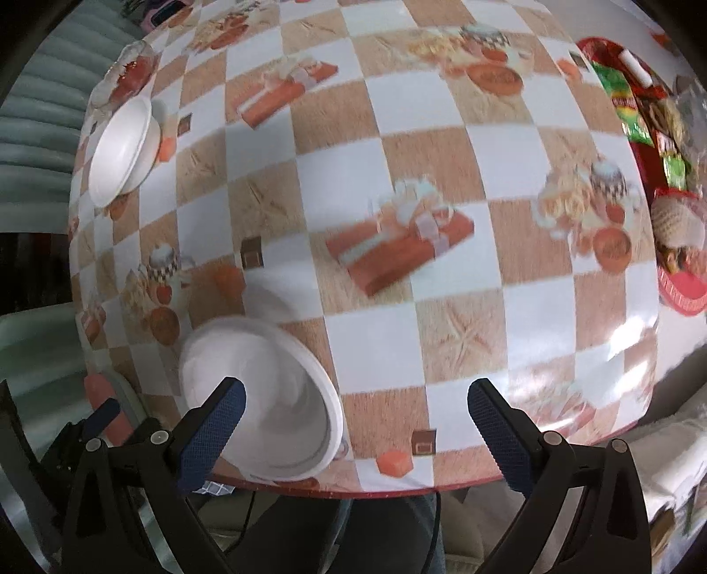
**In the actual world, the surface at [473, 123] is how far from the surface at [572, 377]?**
It comes to 222 millimeters.

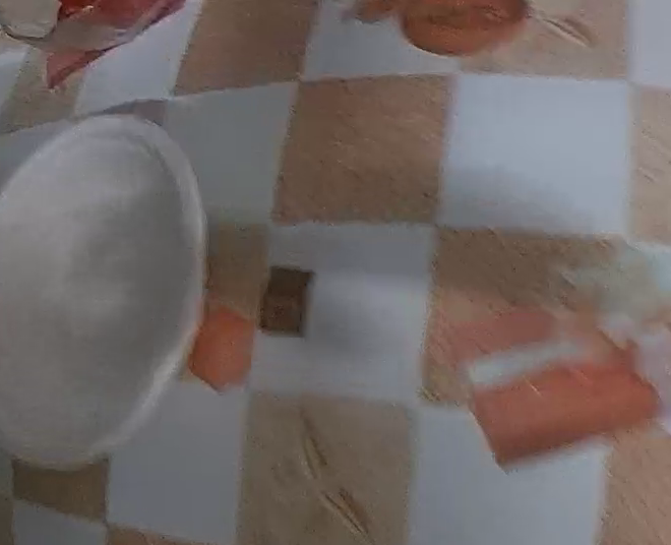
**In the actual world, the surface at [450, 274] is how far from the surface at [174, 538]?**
It comes to 150 millimeters.

